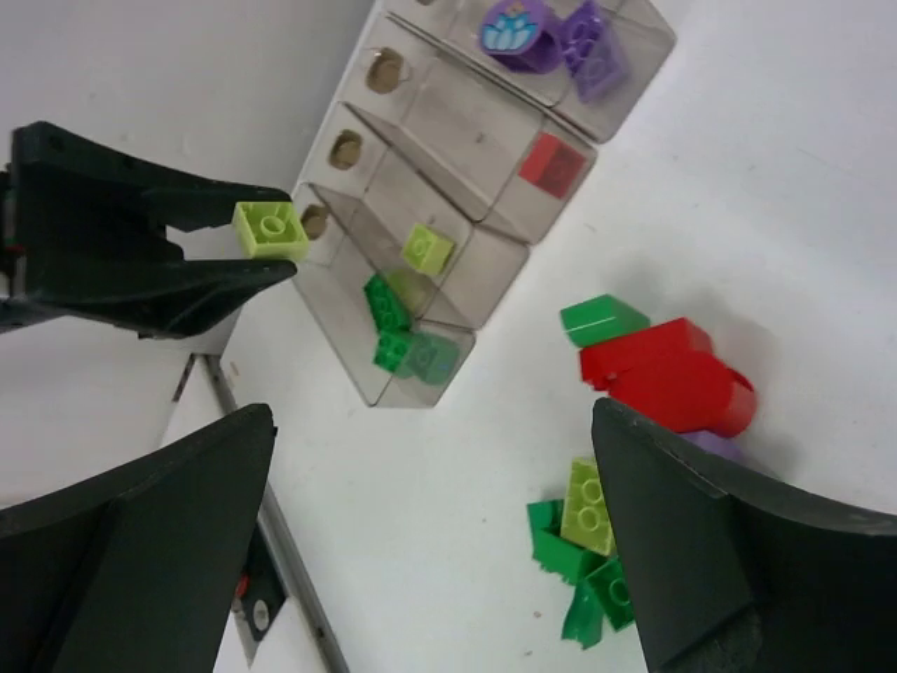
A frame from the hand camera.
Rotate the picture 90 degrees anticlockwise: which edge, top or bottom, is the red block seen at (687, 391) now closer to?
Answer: top
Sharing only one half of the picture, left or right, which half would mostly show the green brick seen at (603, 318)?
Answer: right
